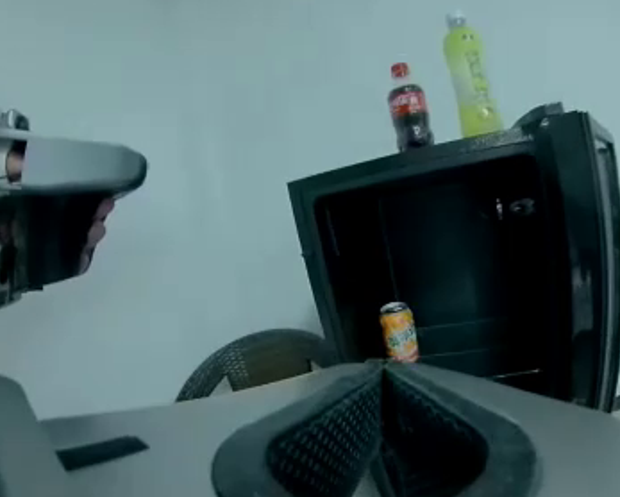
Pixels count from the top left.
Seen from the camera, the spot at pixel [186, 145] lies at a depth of 97.1 cm.
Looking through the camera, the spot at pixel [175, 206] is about 97.2 cm away.
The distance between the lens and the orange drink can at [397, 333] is 47.7 cm.
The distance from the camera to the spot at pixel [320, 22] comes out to 68.5 cm.
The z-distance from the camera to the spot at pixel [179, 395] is 78.6 cm.
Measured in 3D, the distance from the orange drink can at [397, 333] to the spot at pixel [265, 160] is 65.5 cm.
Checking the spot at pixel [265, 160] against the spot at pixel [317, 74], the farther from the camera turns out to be the spot at pixel [265, 160].
